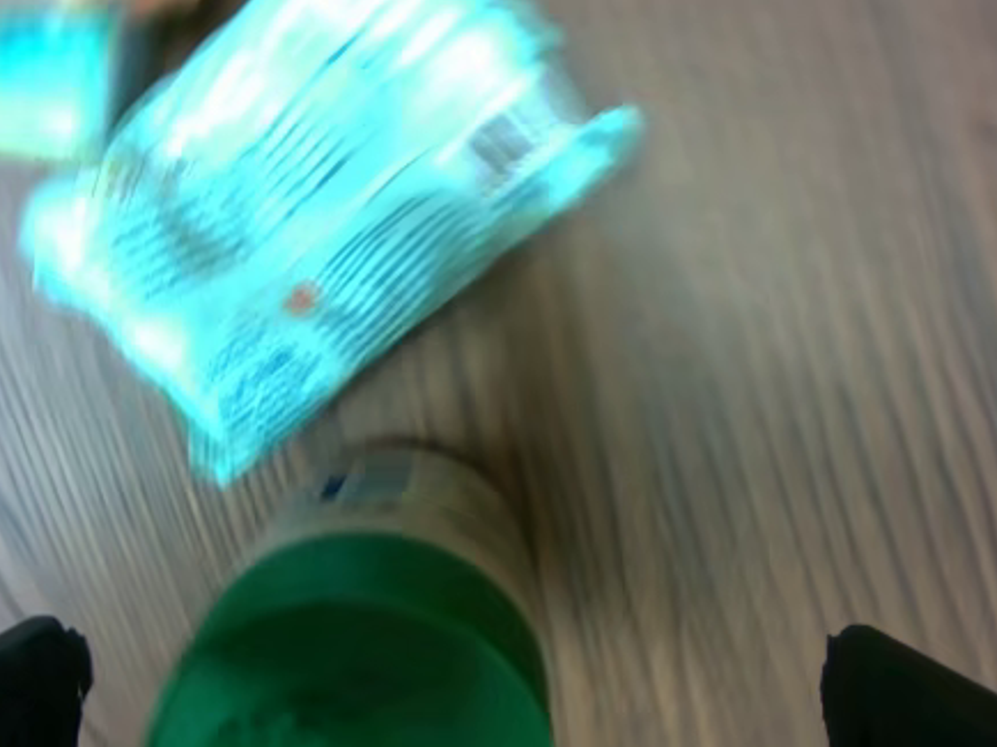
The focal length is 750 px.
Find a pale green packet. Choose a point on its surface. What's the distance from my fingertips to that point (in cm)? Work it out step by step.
Where the fingertips would meet: at (467, 661), depth ≈ 9.5 cm
Pale green packet: at (366, 139), depth ≈ 15.9 cm
Forward = object depth − fingertip depth = 15.9 − 9.5 = 6.4 cm
Right of the fingertips ≈ -2.2 cm
Down from the fingertips ≈ -8.8 cm
Distance = √(forward² + right² + down²) = √(6.4² + (-2.2)² + (-8.8)²) = 11.1 cm
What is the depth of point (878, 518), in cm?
19.4
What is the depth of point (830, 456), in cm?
19.1
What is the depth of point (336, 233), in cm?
16.0
